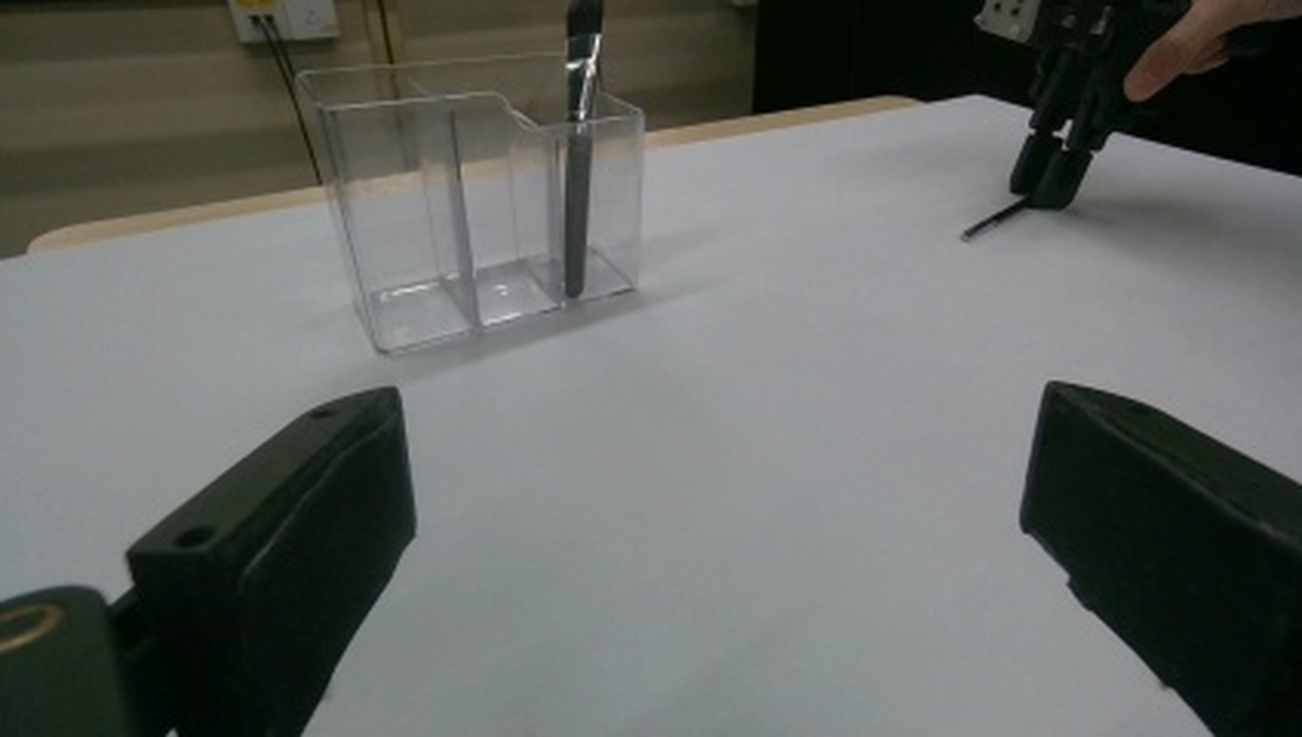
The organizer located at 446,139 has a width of 0.129 m.
